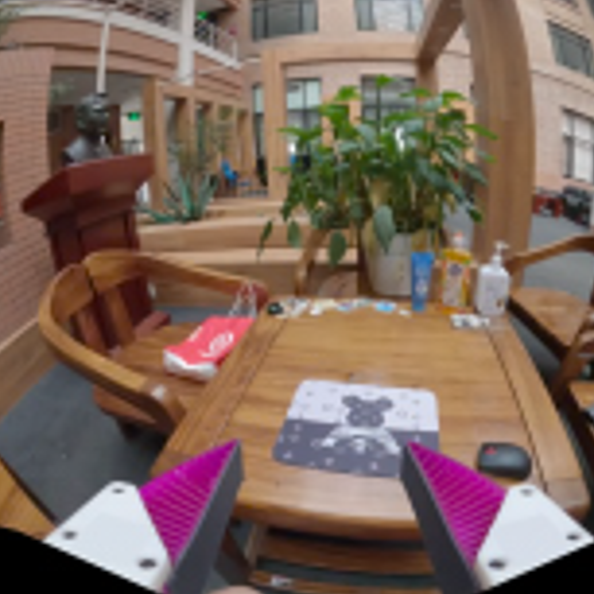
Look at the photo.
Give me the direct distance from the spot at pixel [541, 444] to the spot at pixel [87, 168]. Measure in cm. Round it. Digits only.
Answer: 182
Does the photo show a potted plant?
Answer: Yes.
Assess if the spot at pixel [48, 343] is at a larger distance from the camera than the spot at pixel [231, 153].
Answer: No.
